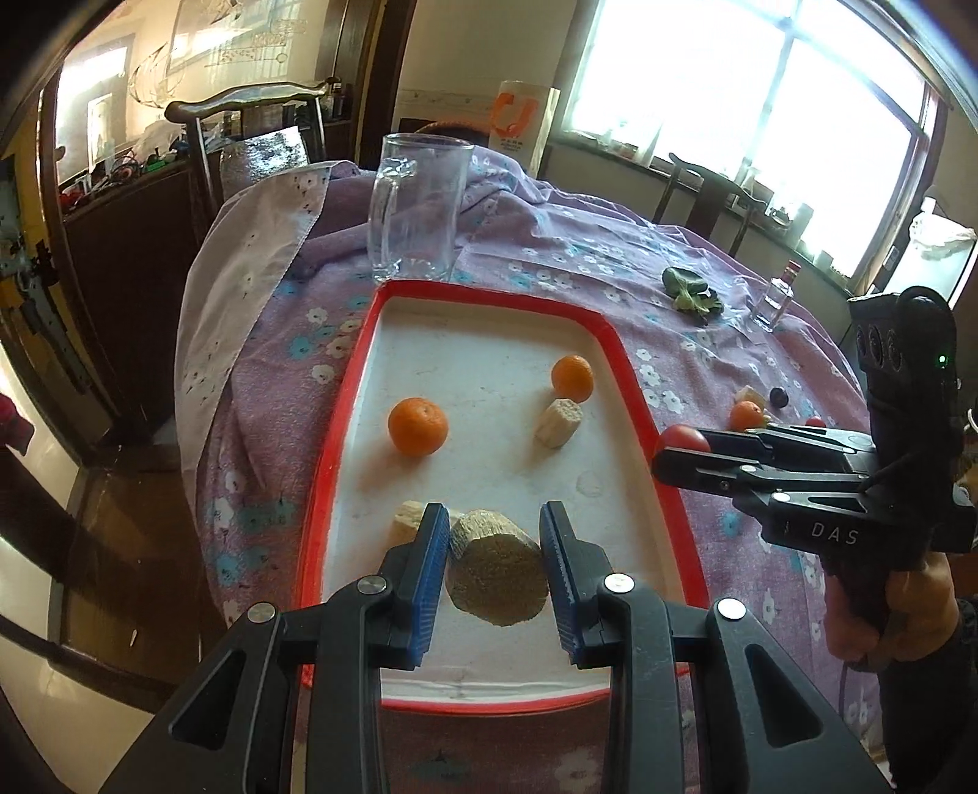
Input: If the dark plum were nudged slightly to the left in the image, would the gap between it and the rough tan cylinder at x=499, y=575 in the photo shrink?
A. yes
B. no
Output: A. yes
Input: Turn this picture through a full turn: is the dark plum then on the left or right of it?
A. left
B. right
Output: B. right
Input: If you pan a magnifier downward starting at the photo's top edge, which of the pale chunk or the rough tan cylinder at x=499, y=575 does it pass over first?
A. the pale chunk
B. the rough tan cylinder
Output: A. the pale chunk
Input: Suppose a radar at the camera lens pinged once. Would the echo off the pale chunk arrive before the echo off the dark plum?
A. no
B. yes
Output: B. yes
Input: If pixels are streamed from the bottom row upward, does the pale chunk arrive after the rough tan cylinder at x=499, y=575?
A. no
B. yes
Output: B. yes
